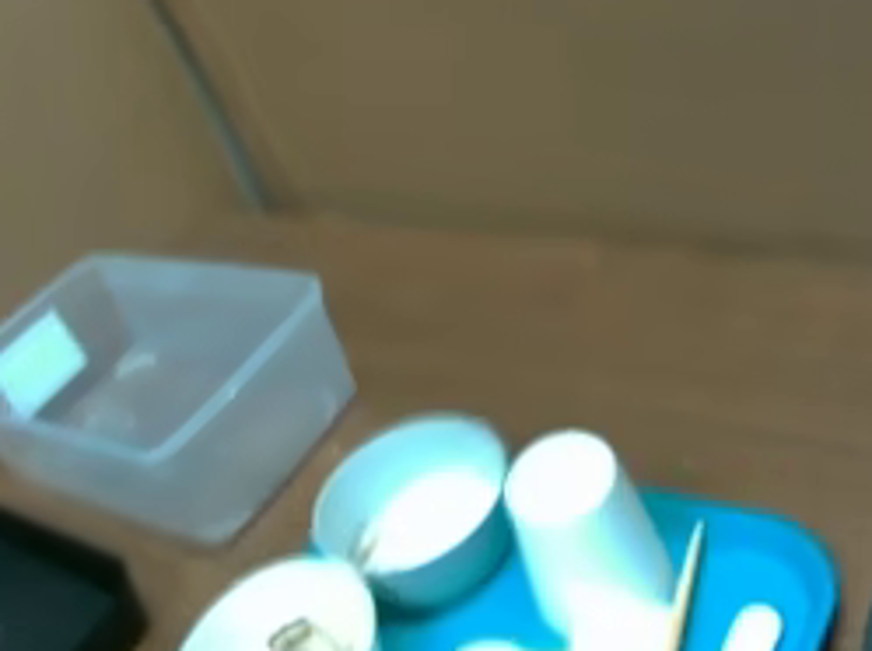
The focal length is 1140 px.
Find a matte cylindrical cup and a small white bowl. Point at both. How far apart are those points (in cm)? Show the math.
Matte cylindrical cup: at (597, 558), depth ≈ 54.9 cm
Small white bowl: at (309, 589), depth ≈ 64.9 cm
Offset across the image ≈ 14.9 cm
Depth offset = 64.9 - 54.9 = 10.0 cm
Total distance = √(offset across the image² + depth offset²) = √(14.9² + 10.0²) = 17.9 cm
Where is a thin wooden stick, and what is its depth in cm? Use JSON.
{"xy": [688, 572], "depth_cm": 56.7}
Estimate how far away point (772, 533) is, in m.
0.57
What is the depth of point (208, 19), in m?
1.07
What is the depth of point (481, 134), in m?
0.91
